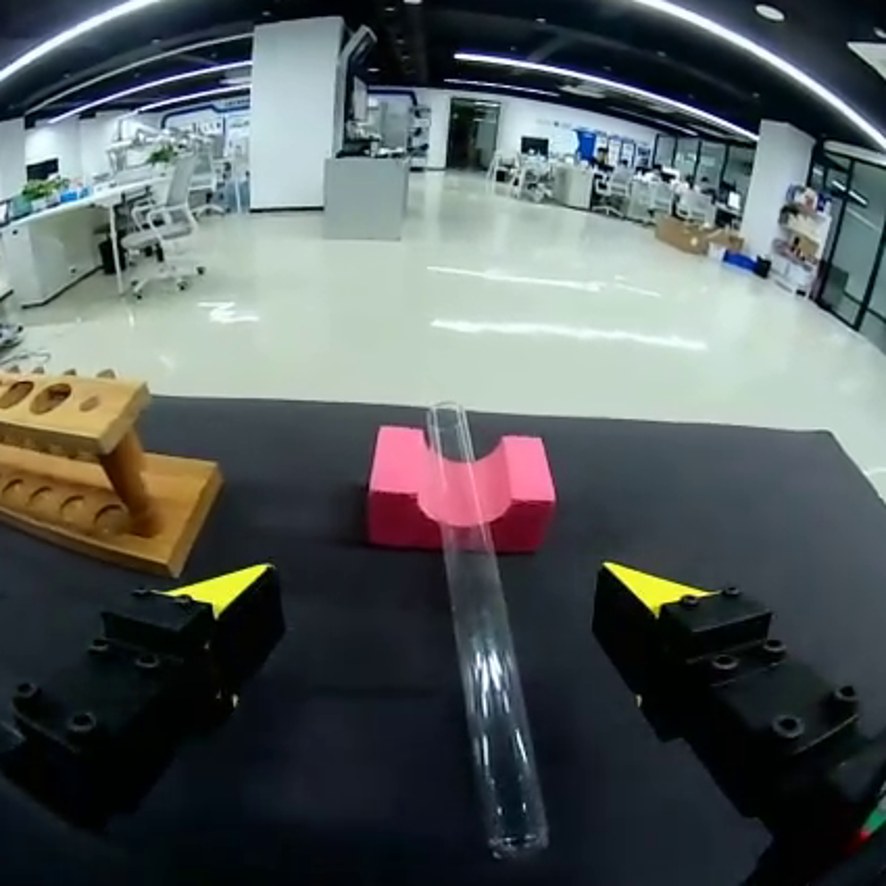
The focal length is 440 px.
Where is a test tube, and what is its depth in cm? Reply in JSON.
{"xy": [488, 670], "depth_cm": 14.3}
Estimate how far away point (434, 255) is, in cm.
330.9
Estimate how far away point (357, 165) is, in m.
3.134
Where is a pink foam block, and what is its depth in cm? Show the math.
Pixel: (409, 505)
Endpoints: (369, 485), (554, 499)
Apparent size = sqrt((554 - 369)^2 + (499 - 485)^2) = 186 px
True size: about 7.8 cm
Depth = focal length * true size / apparent size = 440 * 7.8 / 186 = 18.5 cm
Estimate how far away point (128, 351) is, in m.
1.789
